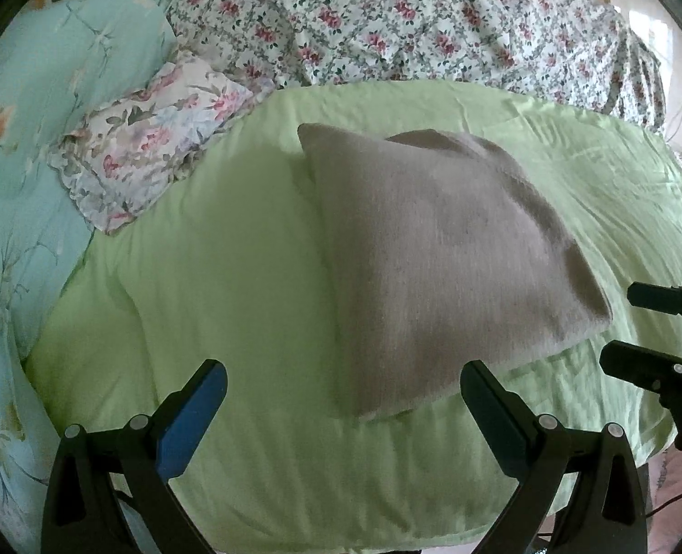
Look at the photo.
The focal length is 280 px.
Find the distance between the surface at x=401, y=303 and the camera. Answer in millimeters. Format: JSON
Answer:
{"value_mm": 170}
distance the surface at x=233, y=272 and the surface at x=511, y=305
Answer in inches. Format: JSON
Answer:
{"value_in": 9.9}
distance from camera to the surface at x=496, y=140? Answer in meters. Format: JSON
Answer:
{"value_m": 0.373}
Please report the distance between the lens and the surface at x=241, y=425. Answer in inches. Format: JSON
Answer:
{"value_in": 7.1}
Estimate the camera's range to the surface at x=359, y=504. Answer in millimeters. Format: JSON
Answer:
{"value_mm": 141}
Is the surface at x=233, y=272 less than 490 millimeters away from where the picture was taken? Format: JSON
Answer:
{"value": true}
